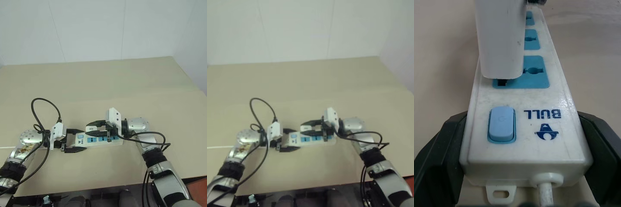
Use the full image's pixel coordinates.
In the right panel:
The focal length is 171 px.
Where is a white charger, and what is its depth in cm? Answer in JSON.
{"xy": [499, 39], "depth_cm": 7.4}
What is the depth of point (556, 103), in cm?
8.9
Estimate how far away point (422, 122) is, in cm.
12.1
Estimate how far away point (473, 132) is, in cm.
7.8
